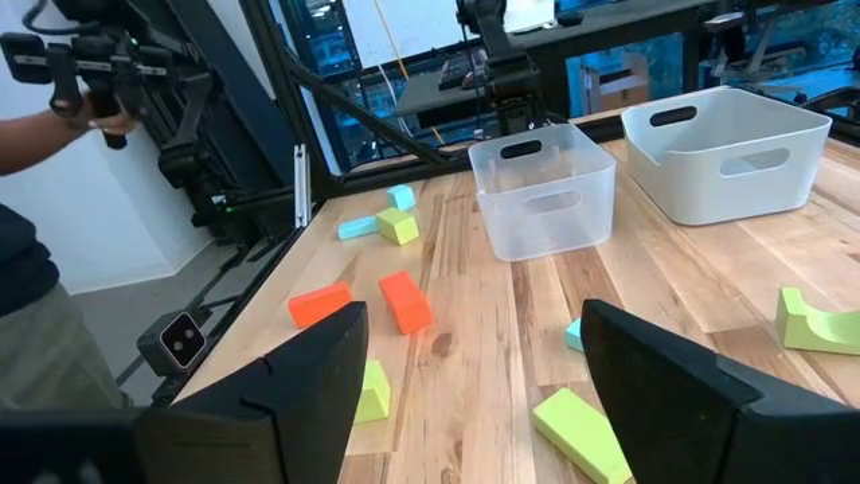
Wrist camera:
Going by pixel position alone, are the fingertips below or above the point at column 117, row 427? The fingertips appear above the point at column 117, row 427 in the picture.
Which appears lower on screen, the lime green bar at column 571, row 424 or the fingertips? In the image, the lime green bar at column 571, row 424 appears lower than the fingertips.
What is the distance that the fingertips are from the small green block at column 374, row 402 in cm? 23.2 cm away.
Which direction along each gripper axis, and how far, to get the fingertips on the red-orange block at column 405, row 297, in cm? Shift 4.3 cm to the left, 13.3 cm down and 26.3 cm forward.
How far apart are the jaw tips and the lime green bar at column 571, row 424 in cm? roughly 18.9 cm
